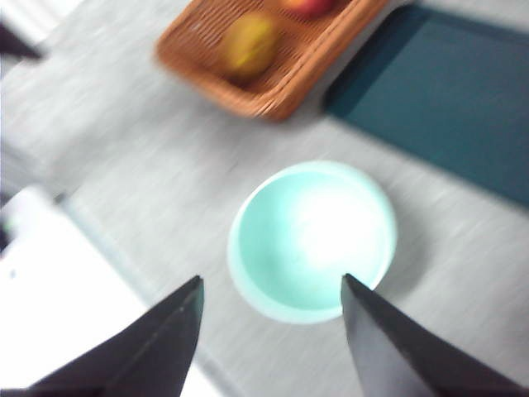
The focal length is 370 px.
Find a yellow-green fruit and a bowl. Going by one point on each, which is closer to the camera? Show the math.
Yellow-green fruit: pixel (246, 43), depth ≈ 37.9 cm
Bowl: pixel (312, 240), depth ≈ 32.7 cm
Comparison: 32.7 < 37.9
Answer: bowl
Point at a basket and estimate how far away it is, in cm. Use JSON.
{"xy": [281, 83], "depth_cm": 33.2}
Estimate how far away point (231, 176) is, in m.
0.39
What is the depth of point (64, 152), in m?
0.49
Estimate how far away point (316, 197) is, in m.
0.33
